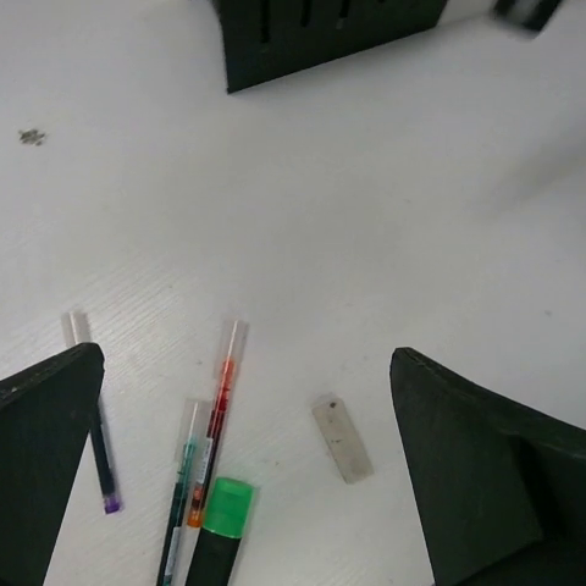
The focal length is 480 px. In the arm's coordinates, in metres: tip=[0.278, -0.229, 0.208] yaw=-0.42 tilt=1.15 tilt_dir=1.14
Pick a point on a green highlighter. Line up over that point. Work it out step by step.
Green highlighter: at (230, 503)
Spot straight below the gripper: (246, 395)
Error right in the picture ≈ -0.009 m
Error up in the picture ≈ -0.070 m
Picture right, in the arm's axes = (cos(yaw), sin(yaw)) = (cos(-0.42), sin(-0.42)) = (0.913, -0.408)
Picture up, in the arm's axes = (-sin(yaw), cos(yaw)) = (0.408, 0.913)
Move = error right × picture right + error up × picture up = -0.009 × (0.913, -0.408) + (-0.070) × (0.408, 0.913) = (-0.037, -0.060) m
New position = tip + move = (0.278, -0.229) + (-0.037, -0.060) = (0.241, -0.289) m
Length of the move = √((-0.037)² + (-0.060)²) = 0.070 m
Already lined up (within 0.02 m)? 0.070 ≥ 0.02, so no
